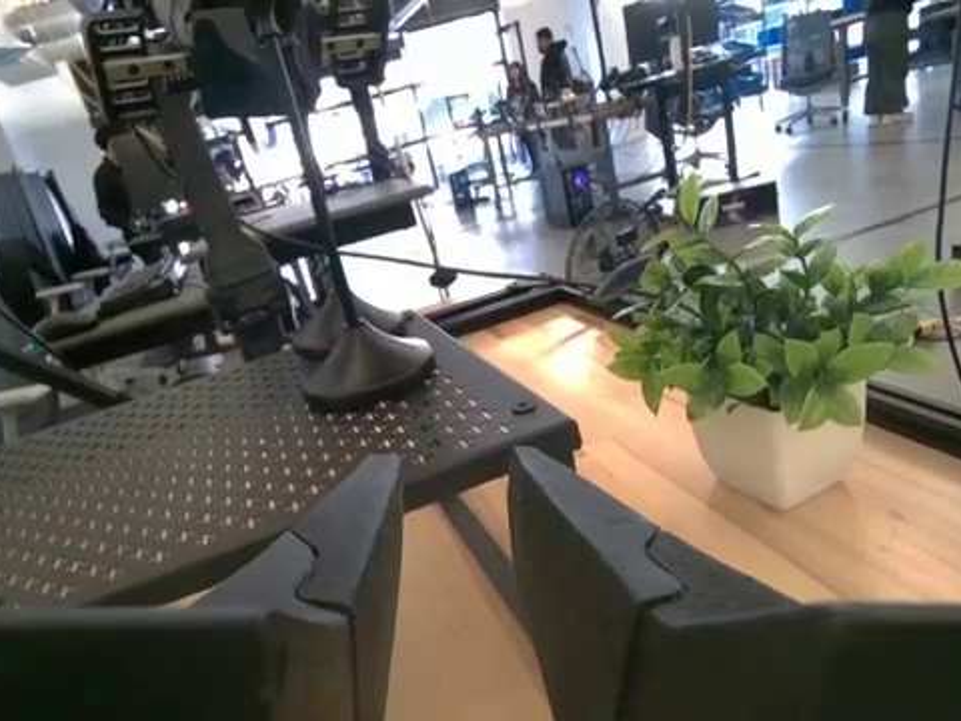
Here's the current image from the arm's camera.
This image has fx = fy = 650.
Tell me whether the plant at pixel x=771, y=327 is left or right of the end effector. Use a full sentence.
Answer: In this image, the plant at pixel x=771, y=327 sits on the gripper's right.
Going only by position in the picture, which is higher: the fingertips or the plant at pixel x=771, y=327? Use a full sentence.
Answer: In the picture, the plant at pixel x=771, y=327 appears higher than the fingertips.
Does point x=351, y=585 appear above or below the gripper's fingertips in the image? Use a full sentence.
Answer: Point x=351, y=585 appears below the gripper's fingertips in the image.
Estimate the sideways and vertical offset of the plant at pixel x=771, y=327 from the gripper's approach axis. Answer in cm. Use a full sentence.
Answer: To line the gripper up with the plant at pixel x=771, y=327 in its own frame, it should move 17.5 cm to the right and 4.0 cm down.
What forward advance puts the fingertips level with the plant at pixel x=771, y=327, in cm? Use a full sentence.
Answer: The forward distance from the fingertips along the gripper's axis to the plant at pixel x=771, y=327 is 21.5 cm.
